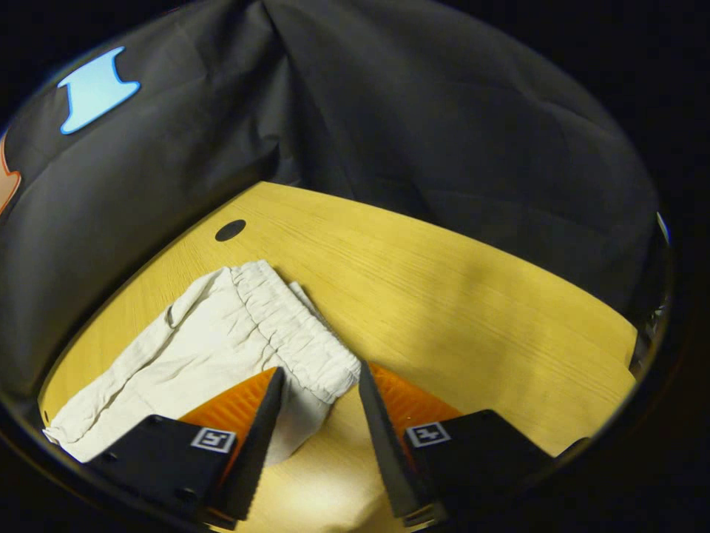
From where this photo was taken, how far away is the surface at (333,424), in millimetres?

Approx. 115 mm

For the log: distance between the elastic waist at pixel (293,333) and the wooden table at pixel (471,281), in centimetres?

Approx. 14.7 cm

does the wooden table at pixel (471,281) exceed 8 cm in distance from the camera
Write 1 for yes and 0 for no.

1

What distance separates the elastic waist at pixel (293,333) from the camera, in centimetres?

Approx. 15.0 cm

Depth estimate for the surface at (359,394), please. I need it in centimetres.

Approx. 12.2 cm

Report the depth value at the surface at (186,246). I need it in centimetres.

Approx. 32.6 cm

